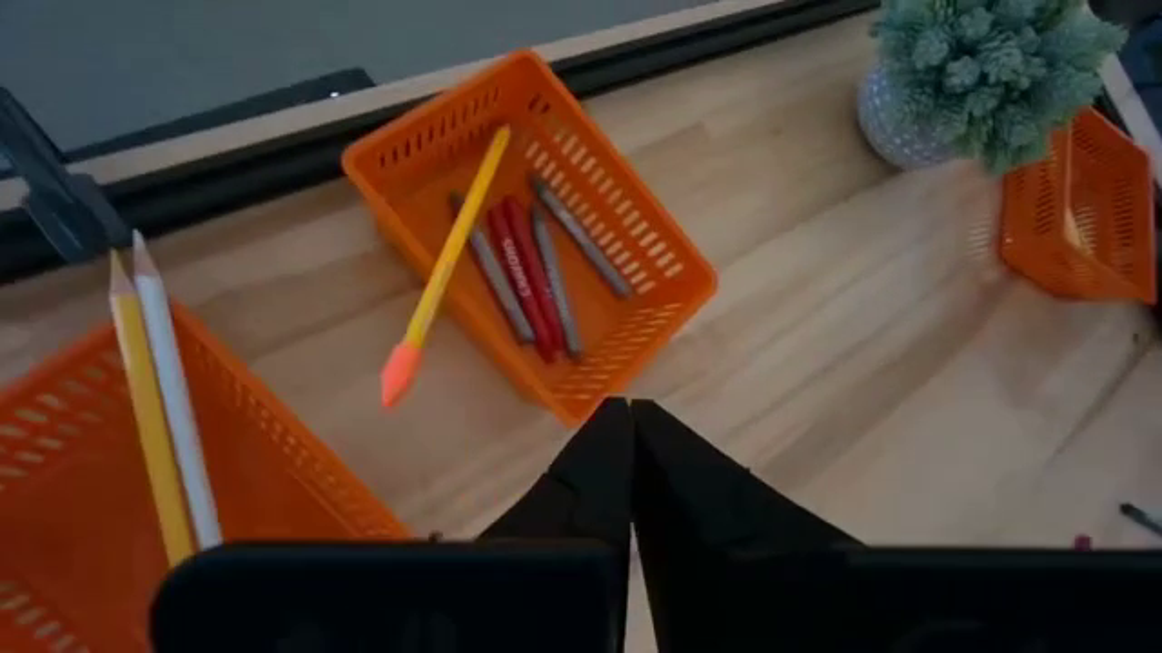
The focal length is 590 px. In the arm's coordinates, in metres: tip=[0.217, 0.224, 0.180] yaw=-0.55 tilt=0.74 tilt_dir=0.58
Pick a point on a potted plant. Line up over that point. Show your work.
Potted plant: at (983, 73)
Where the gripper would land: (461, 486)
Error right in the picture ≈ 0.281 m
Error up in the picture ≈ 0.242 m
Picture right, in the arm's axes = (cos(yaw), sin(yaw)) = (cos(-0.55), sin(-0.55)) = (0.853, -0.523)
Picture up, in the arm's axes = (-sin(yaw), cos(yaw)) = (0.523, 0.853)
Move = error right · picture right + error up · picture up = 0.281 · (0.853, -0.523) + 0.242 · (0.523, 0.853) = (0.366, 0.059) m
New position = tip + move = (0.217, 0.224) + (0.366, 0.059) = (0.583, 0.283) m
Distance to move = √(0.366² + 0.059²) = 0.371 m
Already lined up (within 0.02 m)? 0.371 ≥ 0.02, so no
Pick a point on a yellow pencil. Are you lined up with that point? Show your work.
Yellow pencil: at (445, 254)
Where the gripper would land: (461, 486)
Error right in the picture ≈ -0.021 m
Error up in the picture ≈ 0.096 m
Picture right, in the arm's axes = (cos(yaw), sin(yaw)) = (cos(-0.55), sin(-0.55)) = (0.853, -0.523)
Picture up, in the arm's axes = (-sin(yaw), cos(yaw)) = (0.523, 0.853)
Move = error right · picture right + error up · picture up = -0.021 · (0.853, -0.523) + 0.096 · (0.523, 0.853) = (0.032, 0.093) m
New position = tip + move = (0.217, 0.224) + (0.032, 0.093) = (0.249, 0.317) m
Distance to move = √(0.032² + 0.093²) = 0.098 m
Lined up (within 0.02 m)? 0.098 ≥ 0.02, so no
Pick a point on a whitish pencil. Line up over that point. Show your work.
Whitish pencil: at (180, 409)
Where the gripper would land: (461, 486)
Error right in the picture ≈ -0.109 m
Error up in the picture ≈ 0.020 m
Picture right, in the arm's axes = (cos(yaw), sin(yaw)) = (cos(-0.55), sin(-0.55)) = (0.853, -0.523)
Picture up, in the arm's axes = (-sin(yaw), cos(yaw)) = (0.523, 0.853)
Move = error right · picture right + error up · picture up = -0.109 · (0.853, -0.523) + 0.020 · (0.523, 0.853) = (-0.083, 0.074) m
New position = tip + move = (0.217, 0.224) + (-0.083, 0.074) = (0.134, 0.298) m
Distance to move = √((-0.083)² + 0.074²) = 0.111 m
Already lined up (within 0.02 m)? 0.111 ≥ 0.02, so no
